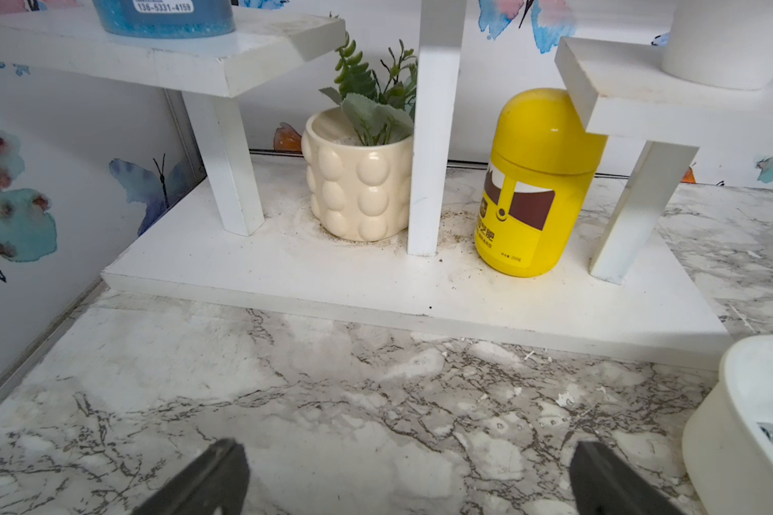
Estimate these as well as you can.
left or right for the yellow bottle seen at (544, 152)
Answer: Right.
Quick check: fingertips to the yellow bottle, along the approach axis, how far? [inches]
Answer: 6.2 inches.
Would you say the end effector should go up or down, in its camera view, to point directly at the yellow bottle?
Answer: Up.
